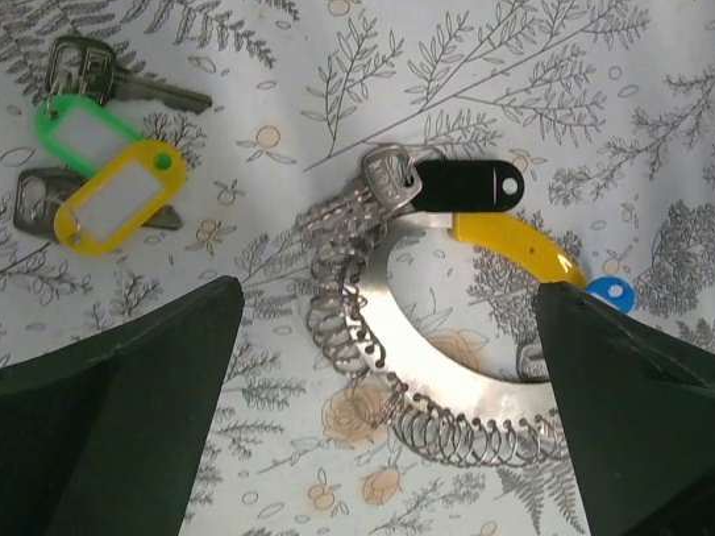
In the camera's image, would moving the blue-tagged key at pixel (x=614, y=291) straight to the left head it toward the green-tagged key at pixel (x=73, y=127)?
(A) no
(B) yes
B
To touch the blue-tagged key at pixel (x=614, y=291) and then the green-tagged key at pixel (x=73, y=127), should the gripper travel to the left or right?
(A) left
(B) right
A
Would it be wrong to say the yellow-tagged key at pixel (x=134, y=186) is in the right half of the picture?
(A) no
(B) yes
B
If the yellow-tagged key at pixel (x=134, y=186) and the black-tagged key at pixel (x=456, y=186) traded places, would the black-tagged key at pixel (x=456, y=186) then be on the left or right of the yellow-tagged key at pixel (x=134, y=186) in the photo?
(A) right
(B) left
B
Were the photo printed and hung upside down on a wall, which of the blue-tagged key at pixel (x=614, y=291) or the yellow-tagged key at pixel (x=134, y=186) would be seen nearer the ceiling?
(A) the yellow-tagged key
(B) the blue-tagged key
B
